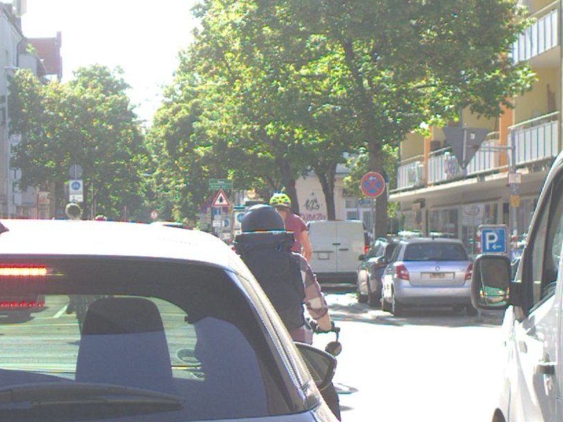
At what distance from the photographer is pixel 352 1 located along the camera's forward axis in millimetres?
54221

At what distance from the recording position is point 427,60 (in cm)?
5544

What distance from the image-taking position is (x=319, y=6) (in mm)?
53735

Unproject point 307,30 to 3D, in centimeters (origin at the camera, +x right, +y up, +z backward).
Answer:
(60, 410, -5498)

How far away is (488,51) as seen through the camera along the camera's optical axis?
54.0 metres

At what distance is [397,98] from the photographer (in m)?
57.5

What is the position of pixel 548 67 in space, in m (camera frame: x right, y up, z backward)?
(6.69, 3.57, -60.53)

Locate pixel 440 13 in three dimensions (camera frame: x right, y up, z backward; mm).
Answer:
(3502, 4331, -53019)

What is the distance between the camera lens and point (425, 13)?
173ft

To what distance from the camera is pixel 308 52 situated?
58762 mm

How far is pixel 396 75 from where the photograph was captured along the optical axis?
56.7 metres

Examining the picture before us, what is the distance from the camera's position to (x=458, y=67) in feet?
176
